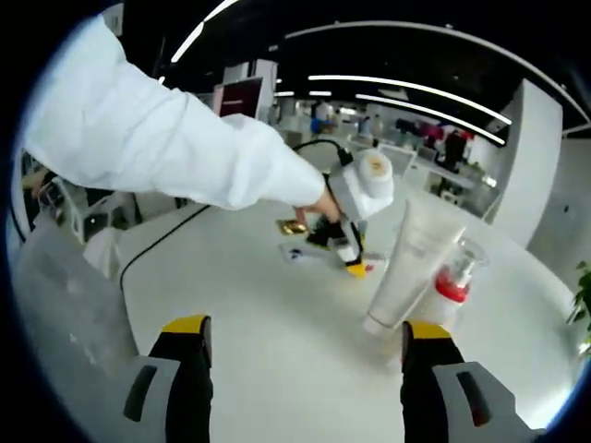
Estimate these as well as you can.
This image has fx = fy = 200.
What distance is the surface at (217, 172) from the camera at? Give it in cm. 15.6
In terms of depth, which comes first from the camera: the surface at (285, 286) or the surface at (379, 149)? surface at (285, 286)
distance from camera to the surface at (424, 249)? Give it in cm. 15.7
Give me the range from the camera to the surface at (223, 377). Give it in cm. 15.8
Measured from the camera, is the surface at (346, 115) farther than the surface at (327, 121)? Yes.
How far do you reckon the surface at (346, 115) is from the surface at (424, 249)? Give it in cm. 379.4
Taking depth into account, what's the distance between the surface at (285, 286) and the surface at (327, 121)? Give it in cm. 295.7
